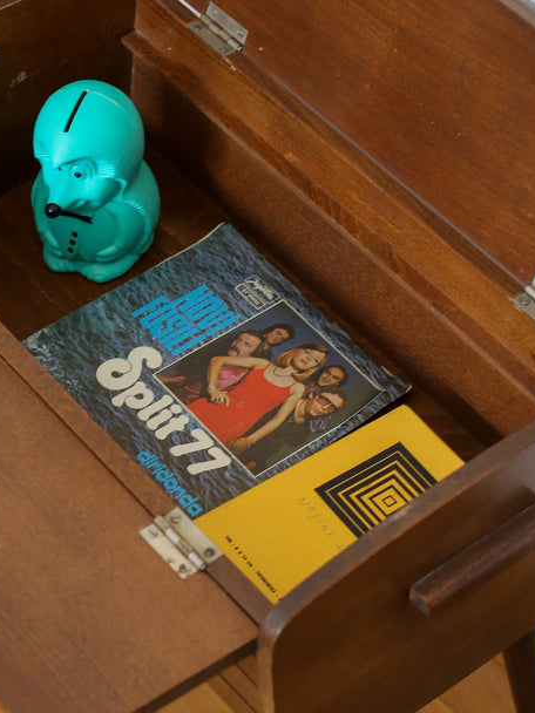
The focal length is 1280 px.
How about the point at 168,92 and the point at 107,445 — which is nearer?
the point at 107,445

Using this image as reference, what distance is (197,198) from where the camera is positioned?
121 centimetres

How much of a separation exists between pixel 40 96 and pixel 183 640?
0.58 m

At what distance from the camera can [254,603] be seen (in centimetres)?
81

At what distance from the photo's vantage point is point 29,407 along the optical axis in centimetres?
90

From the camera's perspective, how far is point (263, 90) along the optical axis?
1.10 metres

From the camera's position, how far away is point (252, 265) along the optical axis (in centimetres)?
115

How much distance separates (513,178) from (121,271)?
37 centimetres

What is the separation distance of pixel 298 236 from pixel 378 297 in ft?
0.33

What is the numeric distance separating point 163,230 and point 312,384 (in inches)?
8.9

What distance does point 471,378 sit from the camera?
40.2 inches

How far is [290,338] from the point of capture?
3.60 feet

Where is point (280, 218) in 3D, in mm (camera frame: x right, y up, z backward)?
(12, 122, -1137)

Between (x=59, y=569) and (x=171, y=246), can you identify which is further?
(x=171, y=246)

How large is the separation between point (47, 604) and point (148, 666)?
8 centimetres

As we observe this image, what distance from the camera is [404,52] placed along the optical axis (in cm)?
101

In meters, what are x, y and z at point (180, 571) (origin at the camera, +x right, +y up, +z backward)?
(-0.06, -0.14, -0.83)

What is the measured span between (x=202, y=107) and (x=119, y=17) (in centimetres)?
12

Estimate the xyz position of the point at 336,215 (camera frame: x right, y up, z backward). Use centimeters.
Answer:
(6, 12, -106)

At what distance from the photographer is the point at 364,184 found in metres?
1.05

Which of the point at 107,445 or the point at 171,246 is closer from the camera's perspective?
the point at 107,445
